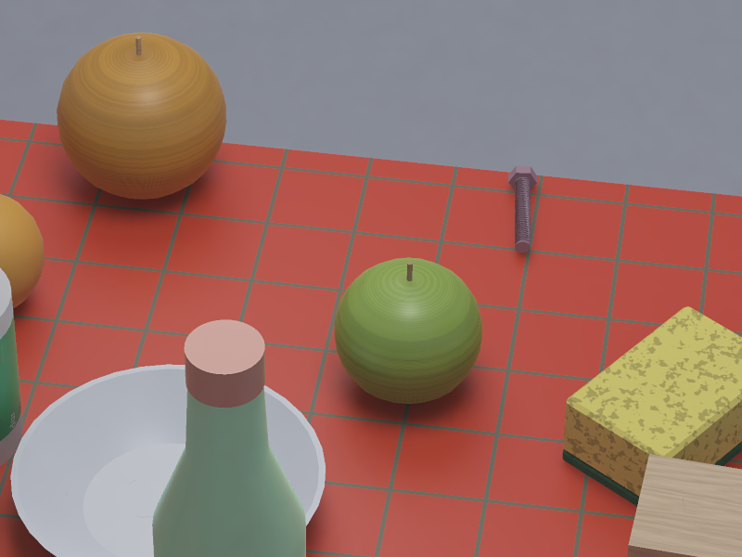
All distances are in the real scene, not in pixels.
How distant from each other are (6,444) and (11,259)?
96 mm

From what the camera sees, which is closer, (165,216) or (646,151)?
(165,216)

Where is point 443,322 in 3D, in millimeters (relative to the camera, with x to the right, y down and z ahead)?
(33, 20, 1479)

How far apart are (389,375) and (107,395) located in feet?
0.43

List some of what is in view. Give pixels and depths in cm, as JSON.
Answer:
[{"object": "bolt", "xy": [522, 204], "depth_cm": 161.2}]

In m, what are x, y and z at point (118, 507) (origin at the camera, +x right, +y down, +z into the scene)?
(-0.114, 0.103, 1.459)

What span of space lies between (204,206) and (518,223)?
0.519 feet

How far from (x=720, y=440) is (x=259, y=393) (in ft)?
1.08

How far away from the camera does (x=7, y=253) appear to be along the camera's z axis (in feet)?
5.00

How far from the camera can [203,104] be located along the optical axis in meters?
1.59

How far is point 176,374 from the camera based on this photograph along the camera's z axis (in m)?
1.50

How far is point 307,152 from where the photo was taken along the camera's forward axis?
65.19 inches

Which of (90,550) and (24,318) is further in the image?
(24,318)

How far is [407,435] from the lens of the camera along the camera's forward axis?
4.926 feet

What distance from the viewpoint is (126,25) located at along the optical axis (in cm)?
322.8

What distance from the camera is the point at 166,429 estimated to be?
1.49 m

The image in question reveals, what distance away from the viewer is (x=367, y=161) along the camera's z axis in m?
1.65

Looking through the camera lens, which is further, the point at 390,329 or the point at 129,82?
the point at 129,82
